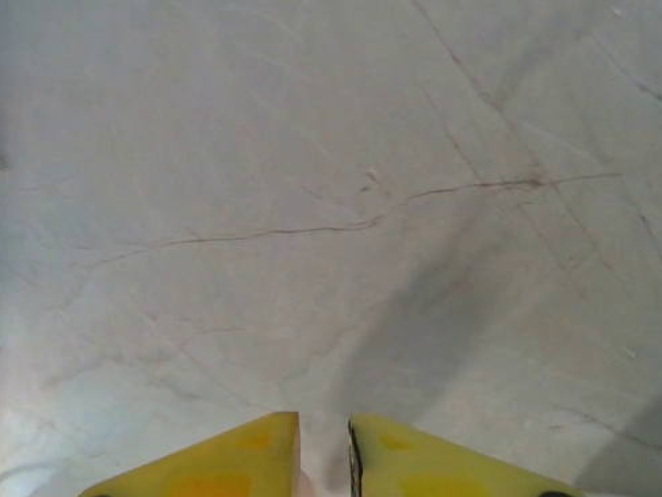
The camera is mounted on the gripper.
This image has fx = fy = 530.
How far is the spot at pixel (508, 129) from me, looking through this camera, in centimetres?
10.1 cm
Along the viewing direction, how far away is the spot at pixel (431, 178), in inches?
4.4 in
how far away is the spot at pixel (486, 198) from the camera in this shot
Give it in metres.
0.106 m
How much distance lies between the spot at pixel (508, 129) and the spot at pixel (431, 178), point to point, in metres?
0.018 m
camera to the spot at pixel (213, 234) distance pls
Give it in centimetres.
15.3 cm
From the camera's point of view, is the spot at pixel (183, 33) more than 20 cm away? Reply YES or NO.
NO
